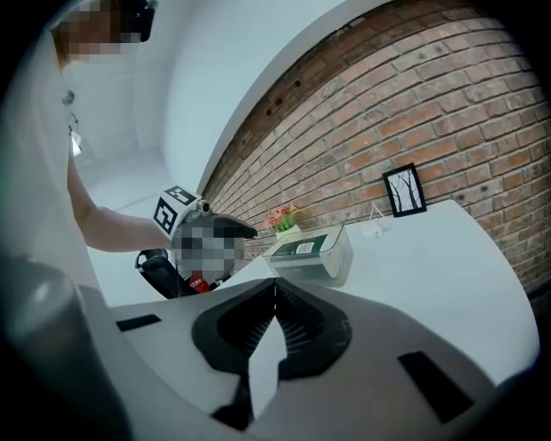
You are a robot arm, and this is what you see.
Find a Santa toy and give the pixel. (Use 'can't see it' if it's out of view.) can't see it
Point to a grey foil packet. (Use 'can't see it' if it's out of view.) can't see it
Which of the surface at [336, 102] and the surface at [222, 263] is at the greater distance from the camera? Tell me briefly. That would be the surface at [336, 102].
